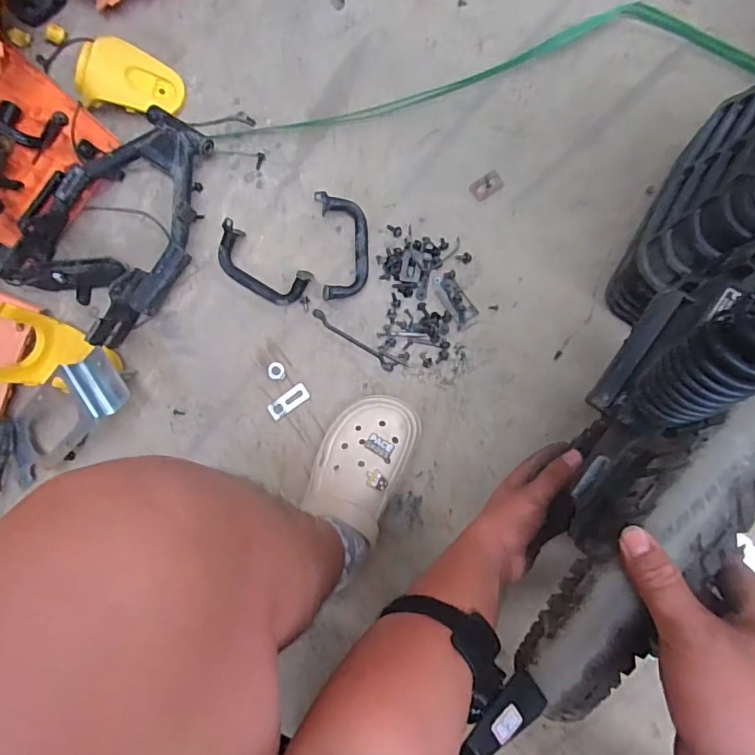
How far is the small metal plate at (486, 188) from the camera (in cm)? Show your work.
Edges: (472, 195), (500, 176)
Real size ≈ 4.8 cm
Size in the image = sqrt((500 - 472)^2 + (195 - 176)^2) = 34 px
Focal length ≈ 500 px
Distance from the camera = focal length * real size / size in the image = 500 * 4.8 / 34 = 70.6 cm
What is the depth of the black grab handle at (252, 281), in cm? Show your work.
Edges: (220, 241), (302, 296)
Real size ≈ 14.2 cm
Size in the image = sqrt((302 - 220)^2 + (296 - 241)^2) = 99 px
Distance from the camera = focal length * real size / size in the image = 500 * 14.2 / 99 = 71.7 cm
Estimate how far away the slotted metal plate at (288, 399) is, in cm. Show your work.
Edges: (270, 415), (306, 388)
Real size ≈ 6.4 cm
Size in the image = sqrt((306 - 270)^2 + (415 - 388)^2) = 45 px
Distance from the camera = focal length * real size / size in the image = 500 * 6.4 / 45 = 71.1 cm
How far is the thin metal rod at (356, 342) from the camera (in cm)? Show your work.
Edges: (312, 311), (393, 369)
Real size ≈ 13.9 cm
Size in the image = sqrt((393 - 312)^2 + (369 - 311)^2) = 100 px
Distance from the camera = focal length * real size / size in the image = 500 * 13.9 / 100 = 69.5 cm
